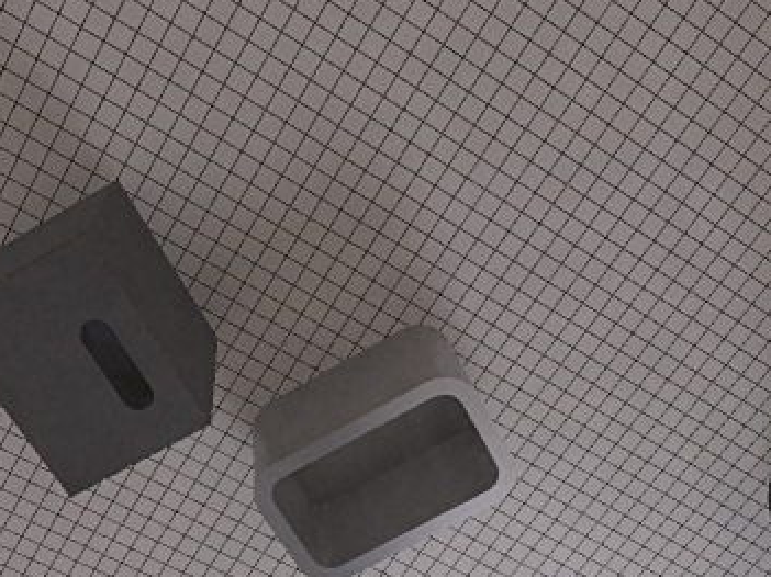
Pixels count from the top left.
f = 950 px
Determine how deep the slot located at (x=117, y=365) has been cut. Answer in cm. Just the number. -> 1.0
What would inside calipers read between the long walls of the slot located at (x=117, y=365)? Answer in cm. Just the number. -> 1.0
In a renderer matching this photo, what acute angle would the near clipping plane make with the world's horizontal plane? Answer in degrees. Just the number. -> 19
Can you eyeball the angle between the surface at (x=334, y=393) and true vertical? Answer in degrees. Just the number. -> 0
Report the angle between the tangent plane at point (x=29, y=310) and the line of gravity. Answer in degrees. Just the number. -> 90
